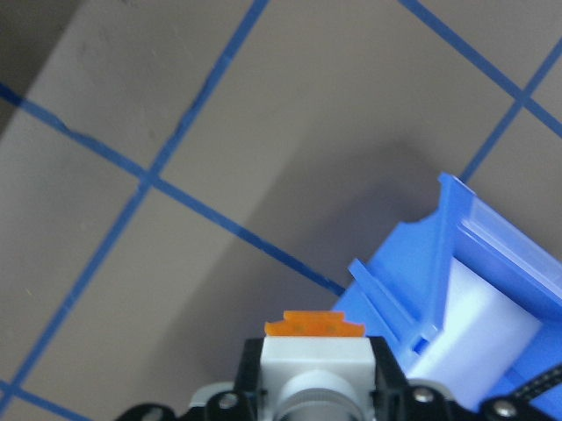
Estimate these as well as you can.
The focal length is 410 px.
<question>how far away is point 393,231 from the camera in this shot
[a] 0.716 metres [b] 0.399 metres [c] 0.222 metres [d] 0.124 metres</question>
<answer>[b] 0.399 metres</answer>
<question>Which of these two is further from the camera: point 163,137, point 242,341?
[a] point 163,137 [b] point 242,341</question>
<answer>[b] point 242,341</answer>
<question>What depth would a depth sensor at the camera report for point 74,348?
[a] 0.383 metres [b] 0.649 metres</question>
<answer>[a] 0.383 metres</answer>
<question>How far does the camera sit from point 311,134?
[a] 1.800 metres [b] 1.059 metres [c] 0.366 metres [d] 0.623 metres</question>
<answer>[c] 0.366 metres</answer>
<question>Camera-to-point 66,91 range?
[a] 1.220 metres [b] 2.349 metres [c] 0.634 metres [d] 0.329 metres</question>
<answer>[d] 0.329 metres</answer>
<question>Distance of point 86,96 from the lens?
[a] 0.330 metres [b] 0.714 metres [c] 0.486 metres [d] 1.051 metres</question>
<answer>[a] 0.330 metres</answer>
<question>Please estimate how far point 311,134 lies from point 163,137.
[a] 0.129 metres [b] 0.075 metres</question>
<answer>[a] 0.129 metres</answer>
<question>Let me check the distance from point 74,348 to point 393,231.
[a] 0.469 metres [b] 0.226 metres [c] 0.157 metres [d] 0.326 metres</question>
<answer>[d] 0.326 metres</answer>
